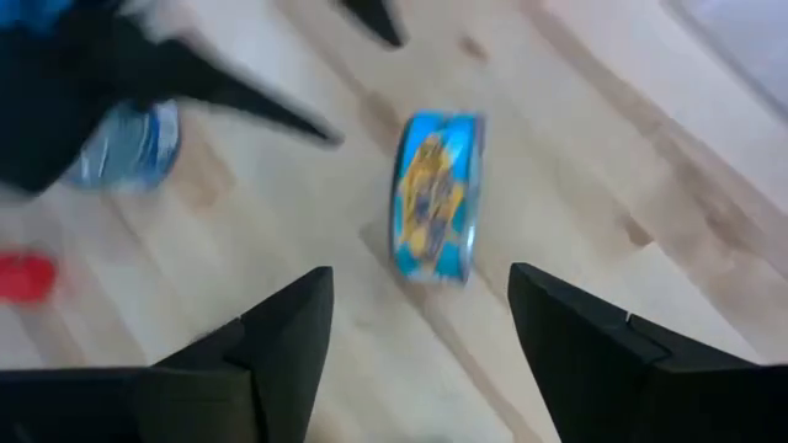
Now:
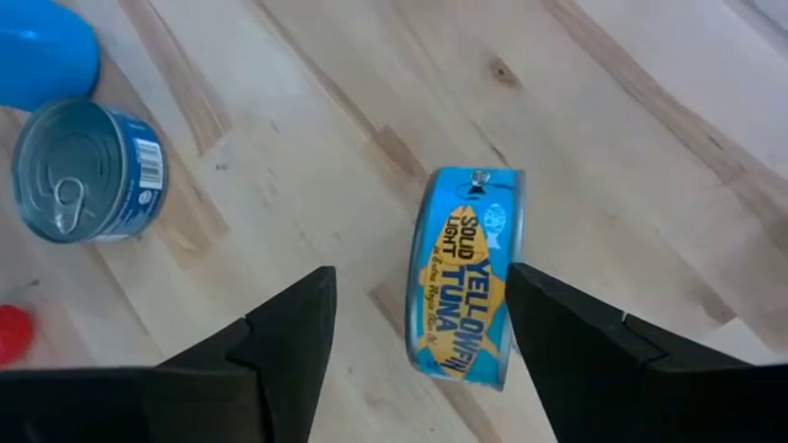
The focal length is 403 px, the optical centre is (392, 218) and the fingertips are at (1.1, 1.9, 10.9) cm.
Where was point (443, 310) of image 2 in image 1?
[418, 212]
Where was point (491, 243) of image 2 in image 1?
[452, 161]
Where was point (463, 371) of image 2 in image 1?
[434, 260]
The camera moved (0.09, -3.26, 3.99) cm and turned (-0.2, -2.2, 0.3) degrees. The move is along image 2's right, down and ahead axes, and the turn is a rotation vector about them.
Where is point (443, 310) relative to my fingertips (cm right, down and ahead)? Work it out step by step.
Same point in image 1: (418, 212)
Lens distortion: small
Without the rotation = (418, 212) rotated by (0.2, 2.2, -0.3) degrees = (434, 210)
Parallax in y = 210 - 310 = -100 px
Pixels from centre = 210 - 218 = -8 px
Depth = (focal length * move down - pixels from centre * move ahead) / parallax = (403 * (-3.26) - (-8) * 3.99) / (-100) = (-1313.78 - (-31.92)) / (-100) = -1281.86 / (-100) = 12.8 cm
Right of the camera = (x - centre x) * depth / focal length = (443 - 392) * 12.8 / 403 = 1.6 cm
Down from the camera = (y - centre y) * depth / focal length = (310 - 218) * 12.8 / 403 = 2.9 cm
Offset = (right, down, depth) - fingertips = (1.6, 2.9, 12.8) - (1.1, 1.9, 10.9) = (0.5, 1.0, 1.9) cm
Between the fingers? maybe
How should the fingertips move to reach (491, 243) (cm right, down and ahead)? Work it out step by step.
Same point in image 1: (452, 161)
Lens distortion: small
Without the rotation = (452, 161) rotated by (0.2, 2.2, -0.3) degrees = (468, 159)
Parallax in y = 159 - 243 = -84 px
Pixels from centre = 159 - 218 = -59 px
Depth = (focal length * move down - pixels from centre * move ahead) / parallax = (403 * (-3.26) - (-59) * 3.99) / (-84) = (-1313.78 - (-235.41)) / (-84) = -1078.37 / (-84) = 12.8 cm
Right of the camera = (x - centre x) * depth / focal length = (491 - 392) * 12.8 / 403 = 3.1 cm
Down from the camera = (y - centre y) * depth / focal length = (243 - 218) * 12.8 / 403 = 0.8 cm
Offset = (right, down, depth) - fingertips = (3.1, 0.8, 12.8) - (1.1, 1.9, 10.9) = (2.0, -1.1, 1.9) cm
Between the fingers? no
